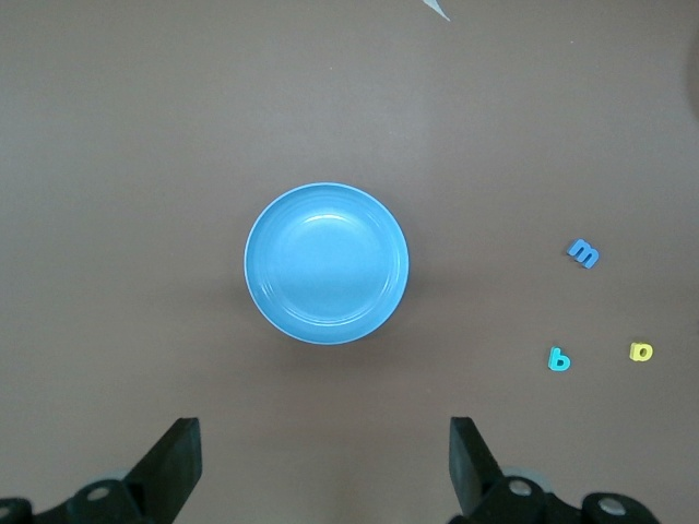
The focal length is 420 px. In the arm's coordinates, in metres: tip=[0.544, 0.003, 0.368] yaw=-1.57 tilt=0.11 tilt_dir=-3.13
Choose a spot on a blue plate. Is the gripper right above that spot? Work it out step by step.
Blue plate: at (326, 250)
Where the gripper would land: (344, 258)
Gap right in the picture ≈ -0.022 m
Gap up in the picture ≈ 0.010 m
Picture right, in the arm's axes = (cos(yaw), sin(yaw)) = (cos(-1.57), sin(-1.57)) = (0.001, -1.000)
Picture up, in the arm's axes = (-sin(yaw), cos(yaw)) = (1.000, 0.001)
Move = gap right × picture right + gap up × picture up = -0.022 × (0.001, -1.000) + 0.010 × (1.000, 0.001) = (0.010, 0.022) m
New position = tip + move = (0.544, 0.003) + (0.010, 0.022) = (0.554, 0.025) m
Length of the move = √(0.010² + 0.022²) = 0.024 m
Lined up (within 0.02 m)? 0.024 ≥ 0.02, so no
